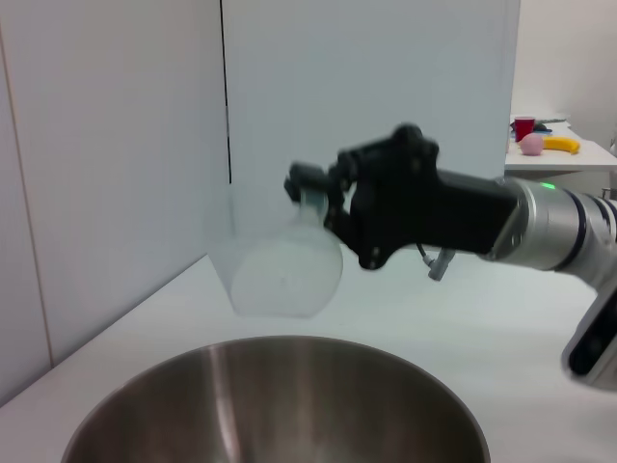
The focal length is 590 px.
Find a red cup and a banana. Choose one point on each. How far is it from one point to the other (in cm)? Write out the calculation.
Red cup: at (523, 128), depth ≈ 189.3 cm
Banana: at (561, 144), depth ≈ 174.9 cm
Difference across the image ≈ 9.3 cm
Depth difference = 189.3 - 174.9 = 14.4 cm
Straight-line distance = sqrt(difference across the image^2 + depth difference^2) = sqrt(9.3^2 + 14.4^2) = 17.1 cm
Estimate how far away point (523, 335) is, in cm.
60.0
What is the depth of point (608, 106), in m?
2.320
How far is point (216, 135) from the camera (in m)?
0.838
